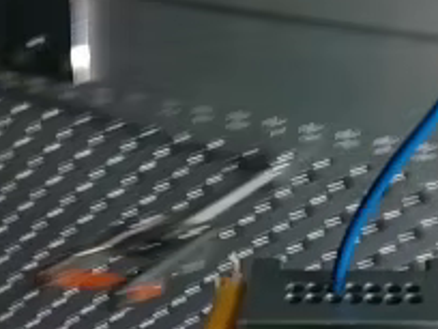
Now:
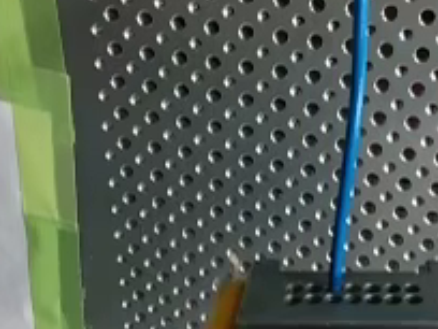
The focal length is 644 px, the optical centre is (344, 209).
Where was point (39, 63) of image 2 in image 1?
out of view
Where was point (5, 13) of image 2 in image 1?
out of view
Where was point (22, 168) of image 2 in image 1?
out of view
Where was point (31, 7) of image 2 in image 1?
out of view
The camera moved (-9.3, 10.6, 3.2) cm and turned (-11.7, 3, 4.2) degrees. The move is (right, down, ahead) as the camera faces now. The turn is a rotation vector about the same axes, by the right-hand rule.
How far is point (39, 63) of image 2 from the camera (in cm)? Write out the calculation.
Match in image 1: out of view, so can't triangulate
Estimated depth ≈ 39.7 cm
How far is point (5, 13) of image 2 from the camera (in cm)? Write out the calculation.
Match in image 1: out of view, so can't triangulate
Estimated depth ≈ 38.5 cm
